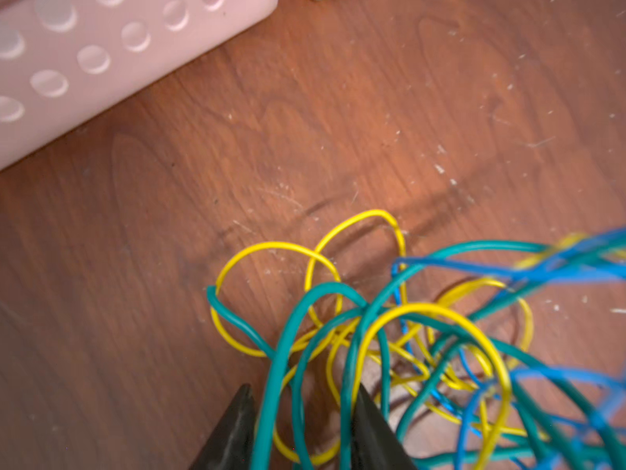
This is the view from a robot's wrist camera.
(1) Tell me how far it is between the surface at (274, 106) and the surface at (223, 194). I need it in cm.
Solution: 4.2
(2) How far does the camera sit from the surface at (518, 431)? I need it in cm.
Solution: 10.8
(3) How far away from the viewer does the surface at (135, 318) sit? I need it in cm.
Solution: 9.6
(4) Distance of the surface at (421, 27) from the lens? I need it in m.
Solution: 0.128
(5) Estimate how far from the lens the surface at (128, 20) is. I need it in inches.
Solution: 3.0
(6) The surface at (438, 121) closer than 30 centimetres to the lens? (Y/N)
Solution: Y
